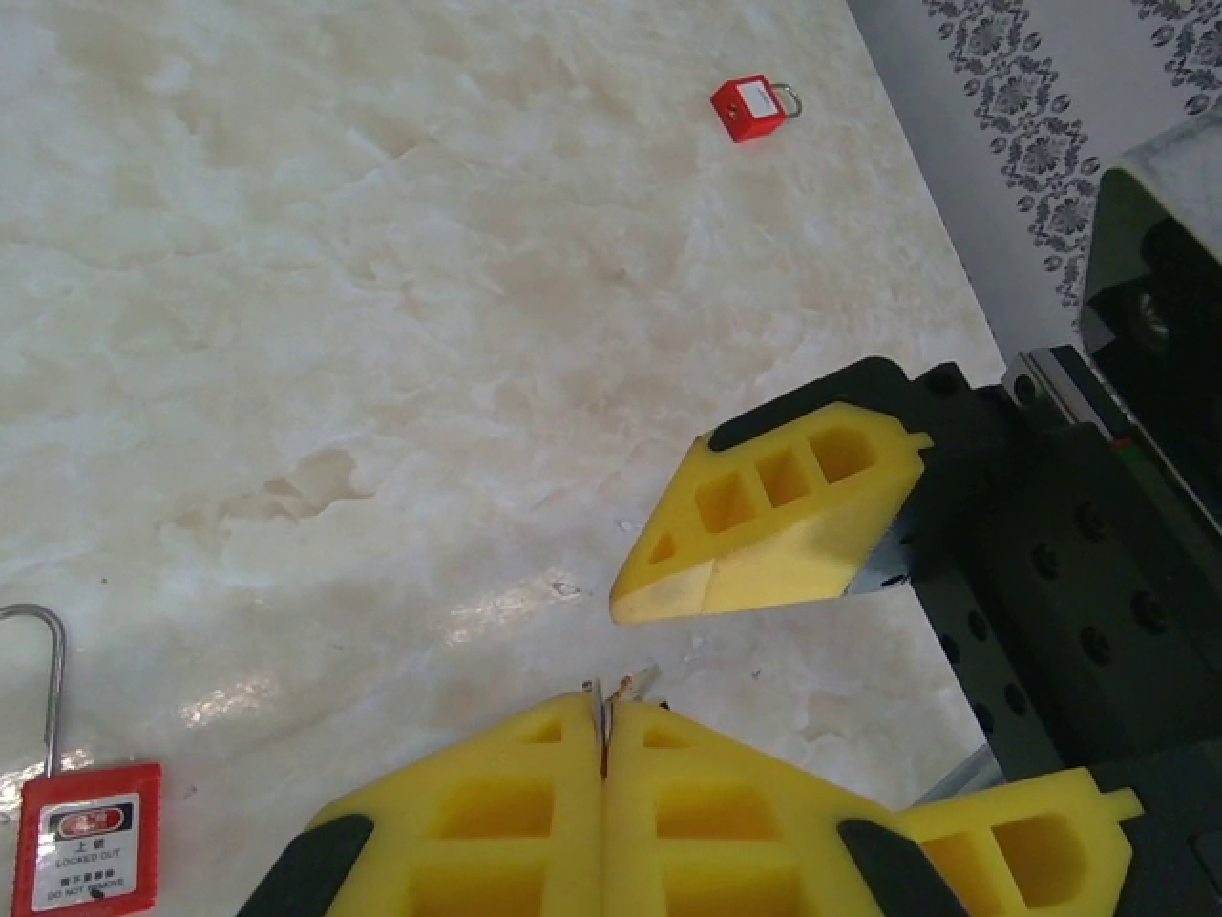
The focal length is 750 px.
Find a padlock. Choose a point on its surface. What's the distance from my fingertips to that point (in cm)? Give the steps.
Where the fingertips would meet: at (604, 739), depth ≈ 9.4 cm
Padlock: at (749, 106), depth ≈ 53.5 cm
Ahead = object depth - fingertip depth = 53.5 - 9.4 = 44.1 cm
Right of the fingertips ≈ 10.8 cm
Down from the fingertips ≈ -29.1 cm
Distance = √(ahead² + right² + down²) = √(44.1² + 10.8² + (-29.1)²) = 53.9 cm
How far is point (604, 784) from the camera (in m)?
0.071
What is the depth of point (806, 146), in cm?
59.4
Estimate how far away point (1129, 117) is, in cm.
59.2
